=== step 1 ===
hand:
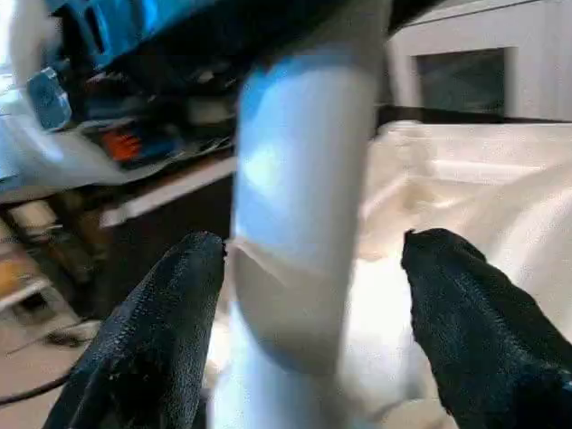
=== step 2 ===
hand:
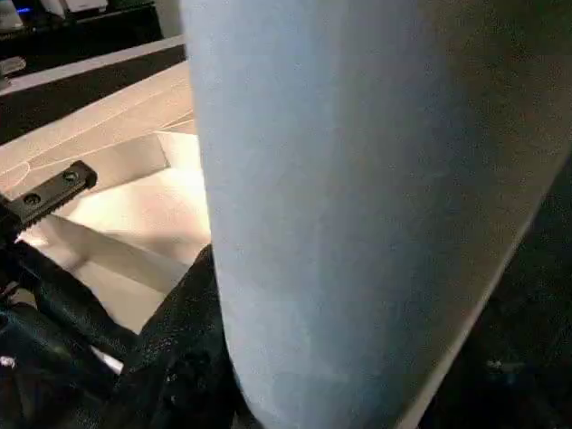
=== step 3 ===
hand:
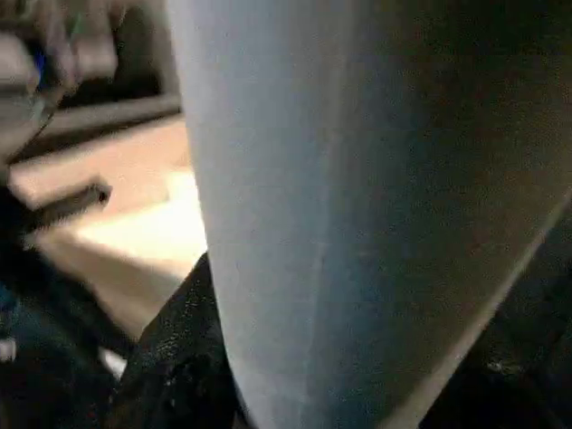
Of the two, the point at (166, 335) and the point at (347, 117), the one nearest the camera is the point at (347, 117).
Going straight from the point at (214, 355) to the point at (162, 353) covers 0.4 in.
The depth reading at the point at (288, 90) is 1.5 in.
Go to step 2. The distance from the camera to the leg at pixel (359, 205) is 1.8 in.
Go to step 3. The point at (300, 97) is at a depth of 1.6 in.
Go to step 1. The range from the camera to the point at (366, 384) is 9.2 in.
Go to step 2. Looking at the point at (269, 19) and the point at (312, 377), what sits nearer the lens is the point at (269, 19).
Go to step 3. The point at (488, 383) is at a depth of 2.7 in.
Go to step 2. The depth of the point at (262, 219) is 2.0 in.
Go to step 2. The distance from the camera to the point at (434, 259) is 1.9 in.
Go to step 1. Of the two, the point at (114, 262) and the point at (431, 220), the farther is the point at (114, 262).
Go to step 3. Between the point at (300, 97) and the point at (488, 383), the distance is 2.6 in.
